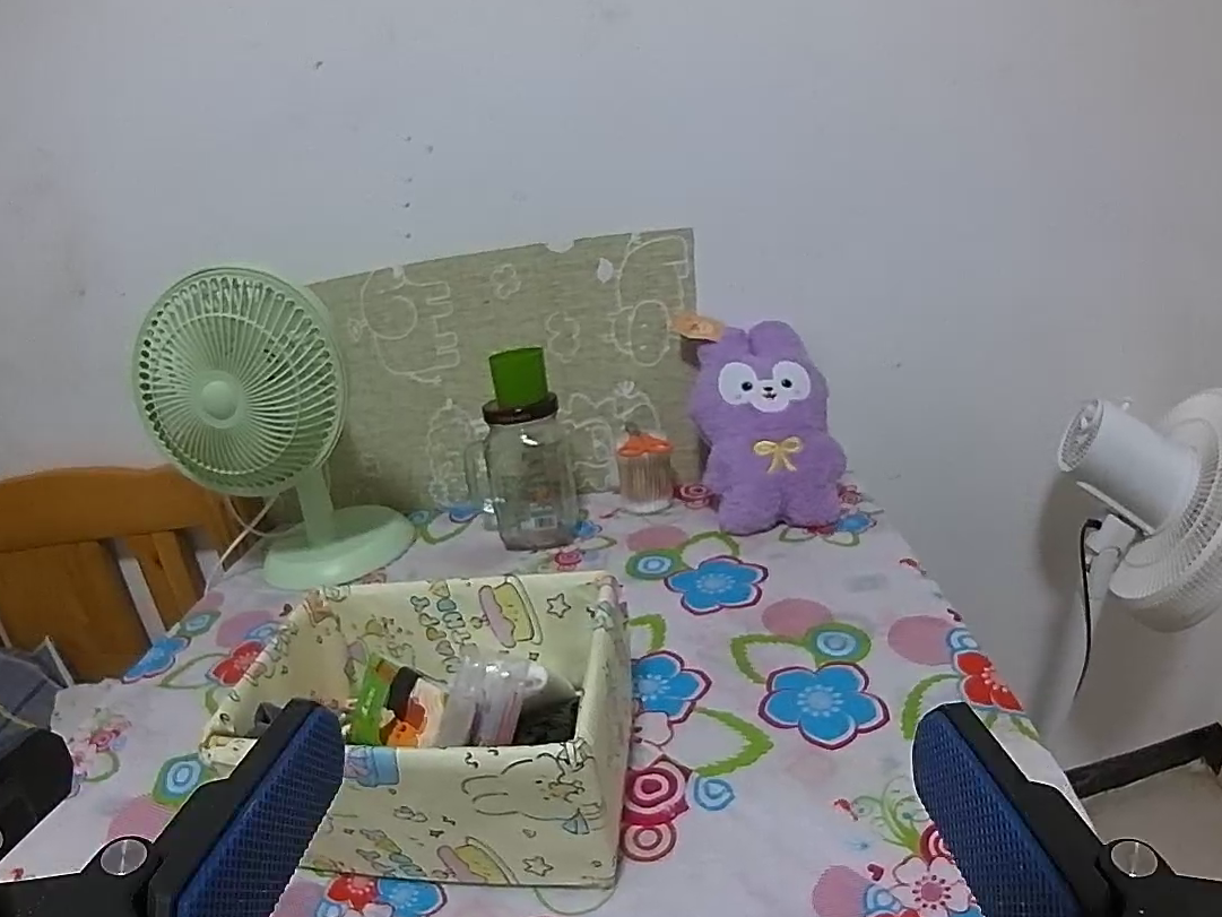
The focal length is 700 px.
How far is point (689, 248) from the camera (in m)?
0.698
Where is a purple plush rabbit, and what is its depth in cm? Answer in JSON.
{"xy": [774, 426], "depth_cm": 64.2}
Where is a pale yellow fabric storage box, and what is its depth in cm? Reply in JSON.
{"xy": [497, 794], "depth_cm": 27.3}
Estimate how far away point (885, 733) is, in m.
0.379
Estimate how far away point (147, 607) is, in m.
0.857
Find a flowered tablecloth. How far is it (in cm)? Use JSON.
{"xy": [746, 867], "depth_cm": 30.6}
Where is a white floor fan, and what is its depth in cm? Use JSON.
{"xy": [1176, 505], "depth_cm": 58.6}
